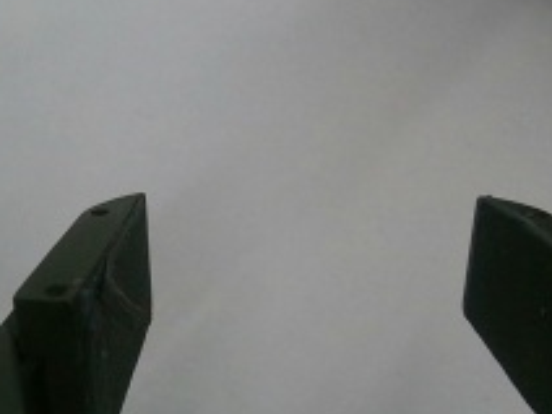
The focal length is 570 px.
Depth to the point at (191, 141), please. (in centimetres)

Somewhere near 19.8 cm.

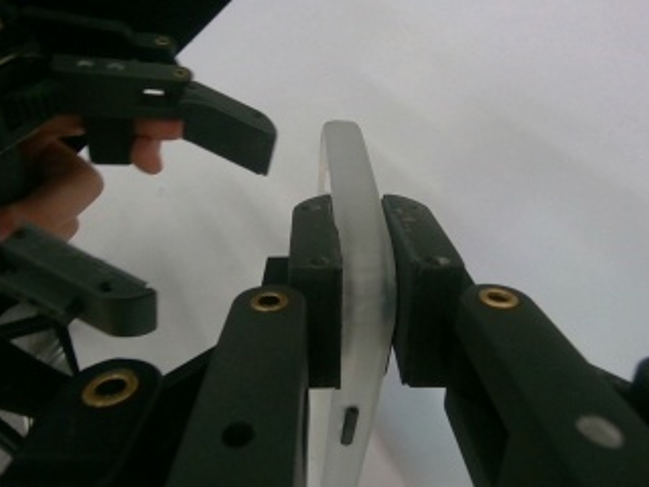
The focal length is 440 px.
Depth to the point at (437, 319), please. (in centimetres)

Somewhere near 8.1 cm.

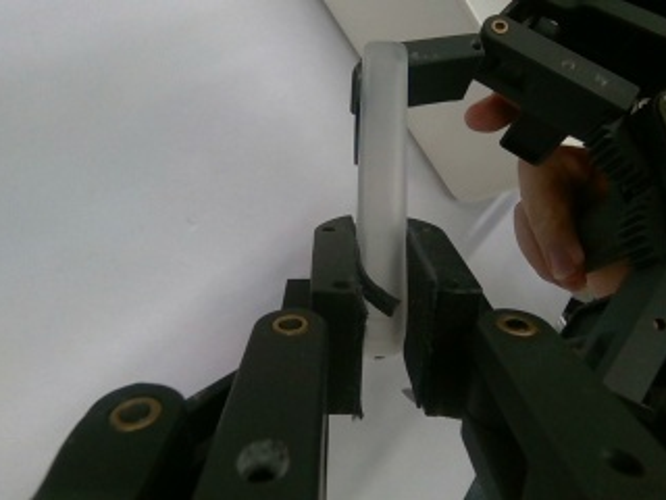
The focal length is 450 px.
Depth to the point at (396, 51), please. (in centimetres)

Somewhere near 11.7 cm.

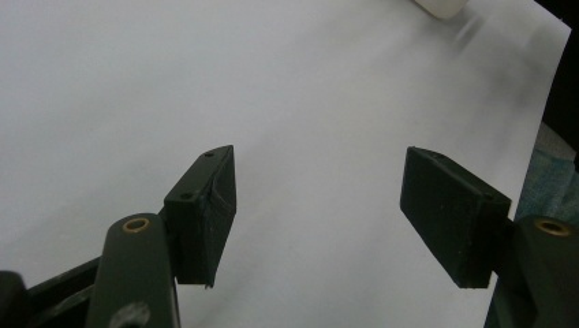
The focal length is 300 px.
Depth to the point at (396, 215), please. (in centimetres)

Somewhere near 19.5 cm.

